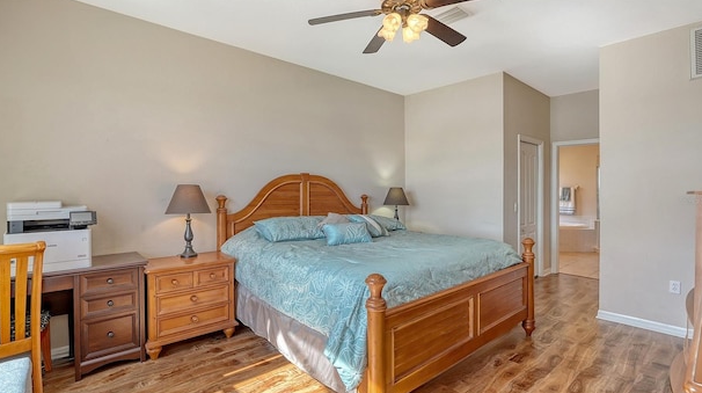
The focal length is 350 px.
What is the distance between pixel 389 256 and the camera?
8.43ft

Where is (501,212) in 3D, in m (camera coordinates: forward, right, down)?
(4.34, 1.85, 0.20)

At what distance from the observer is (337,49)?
11.8ft

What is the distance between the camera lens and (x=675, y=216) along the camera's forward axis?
3.20m

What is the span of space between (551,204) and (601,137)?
2143mm

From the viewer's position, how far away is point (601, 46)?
3.57 m

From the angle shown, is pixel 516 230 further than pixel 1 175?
Yes

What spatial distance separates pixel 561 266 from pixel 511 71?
147 inches

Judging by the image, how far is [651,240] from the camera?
3333 millimetres

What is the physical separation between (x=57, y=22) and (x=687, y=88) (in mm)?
5250

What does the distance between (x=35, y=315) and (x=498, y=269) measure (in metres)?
3.15

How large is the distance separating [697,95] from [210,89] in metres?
4.41

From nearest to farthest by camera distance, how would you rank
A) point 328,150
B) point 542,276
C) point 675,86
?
point 675,86 → point 328,150 → point 542,276

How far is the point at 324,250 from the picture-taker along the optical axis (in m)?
2.83

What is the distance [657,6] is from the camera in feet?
9.22

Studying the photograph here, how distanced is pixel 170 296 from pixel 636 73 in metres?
4.63

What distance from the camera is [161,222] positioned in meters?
3.13

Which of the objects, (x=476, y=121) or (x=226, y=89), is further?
(x=476, y=121)

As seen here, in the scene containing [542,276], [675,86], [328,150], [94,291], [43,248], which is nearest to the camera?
[43,248]

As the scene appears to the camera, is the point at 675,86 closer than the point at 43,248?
No

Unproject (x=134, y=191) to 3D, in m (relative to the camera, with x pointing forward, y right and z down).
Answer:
(2.99, -1.87, -0.04)

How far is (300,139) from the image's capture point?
411 cm

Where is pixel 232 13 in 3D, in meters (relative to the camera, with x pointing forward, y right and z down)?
(2.88, -0.98, -1.51)
